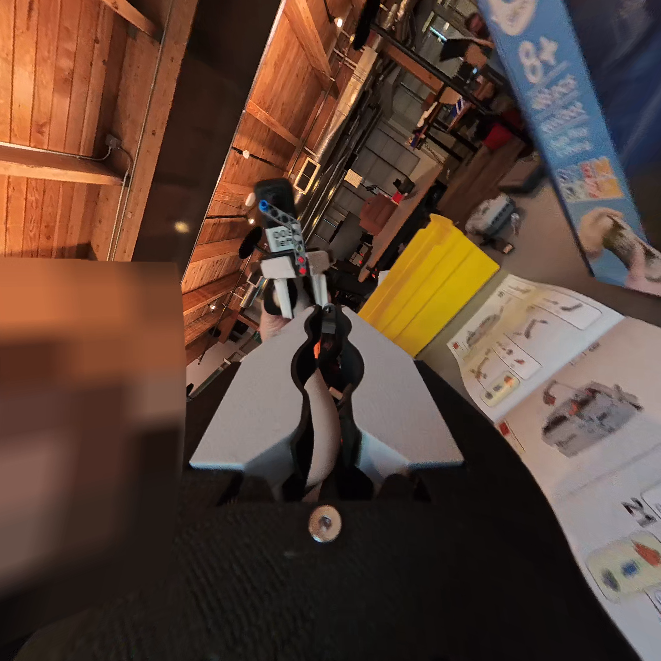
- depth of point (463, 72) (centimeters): 406.0
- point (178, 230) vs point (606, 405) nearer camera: point (606, 405)
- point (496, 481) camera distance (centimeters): 6.0
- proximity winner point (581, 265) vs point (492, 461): point (492, 461)
